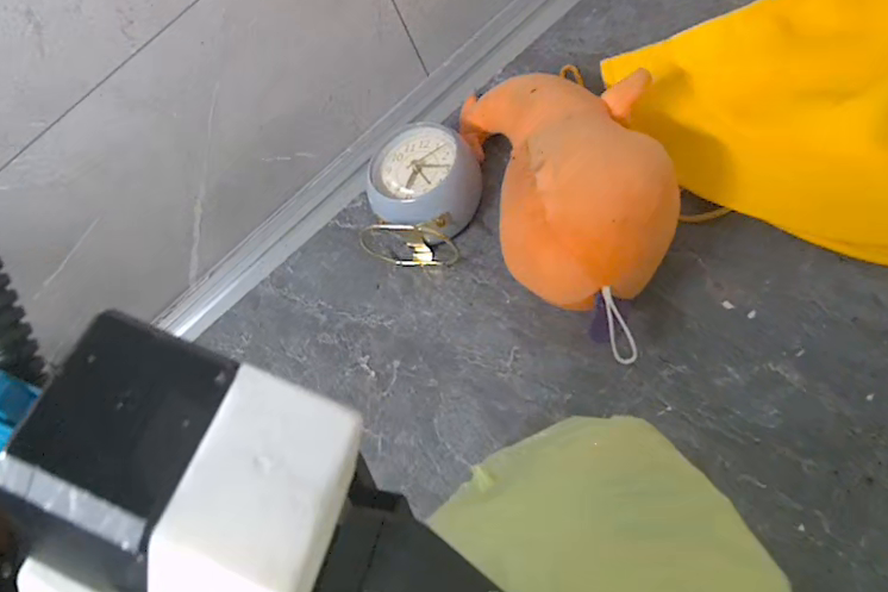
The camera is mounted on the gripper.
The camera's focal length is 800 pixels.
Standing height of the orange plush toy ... 9 centimeters
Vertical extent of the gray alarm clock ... 5 centimeters
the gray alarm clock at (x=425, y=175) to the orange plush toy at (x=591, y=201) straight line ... 14 centimeters
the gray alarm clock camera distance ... 59 centimeters
